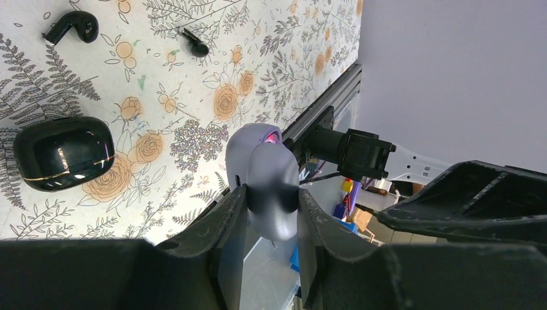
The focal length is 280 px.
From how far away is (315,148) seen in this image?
53.8 centimetres

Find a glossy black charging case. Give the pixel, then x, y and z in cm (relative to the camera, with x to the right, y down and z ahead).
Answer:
(63,153), at (-12.9, -0.3, 16.8)

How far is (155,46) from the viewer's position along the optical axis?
0.742 ft

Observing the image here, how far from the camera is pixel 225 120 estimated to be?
12.86 inches

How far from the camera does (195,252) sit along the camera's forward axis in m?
0.065

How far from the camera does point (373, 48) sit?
2.294ft

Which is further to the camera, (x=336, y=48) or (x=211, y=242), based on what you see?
(x=336, y=48)

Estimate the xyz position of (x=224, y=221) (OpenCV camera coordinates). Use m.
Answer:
(-0.017, 0.022, 0.095)

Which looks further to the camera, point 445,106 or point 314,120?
point 445,106

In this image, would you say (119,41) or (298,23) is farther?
(298,23)

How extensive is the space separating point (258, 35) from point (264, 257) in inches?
15.22

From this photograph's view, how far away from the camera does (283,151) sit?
5.41 inches

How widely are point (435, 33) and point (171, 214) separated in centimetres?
65.9

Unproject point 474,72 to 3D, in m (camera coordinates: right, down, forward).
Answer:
(0.449, -0.192, 0.617)

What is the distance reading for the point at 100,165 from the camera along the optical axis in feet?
0.619

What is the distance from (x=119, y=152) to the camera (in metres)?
0.224

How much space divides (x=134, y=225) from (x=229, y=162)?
15.3cm

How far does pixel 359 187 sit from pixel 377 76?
0.443m

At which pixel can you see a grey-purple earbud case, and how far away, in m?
(264, 161), 0.134 m
